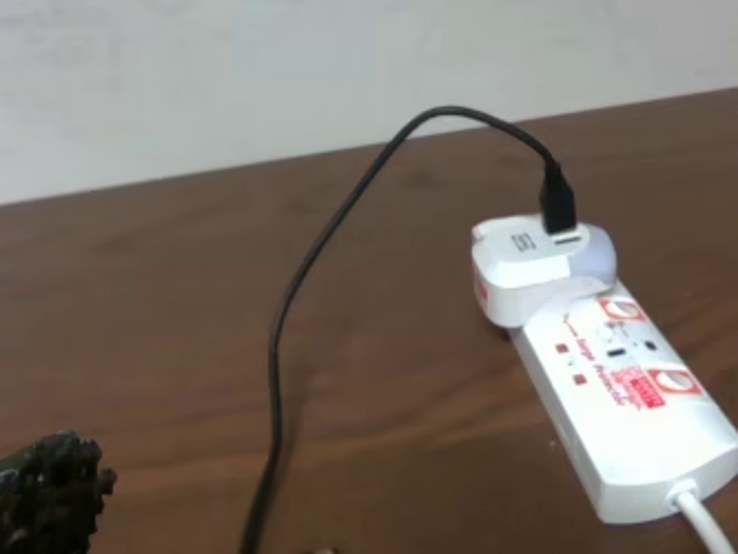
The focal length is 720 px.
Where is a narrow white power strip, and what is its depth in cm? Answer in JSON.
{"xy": [654, 446], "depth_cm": 28.0}
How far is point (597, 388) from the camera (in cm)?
30.8
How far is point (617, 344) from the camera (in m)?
0.329
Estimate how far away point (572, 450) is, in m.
0.302
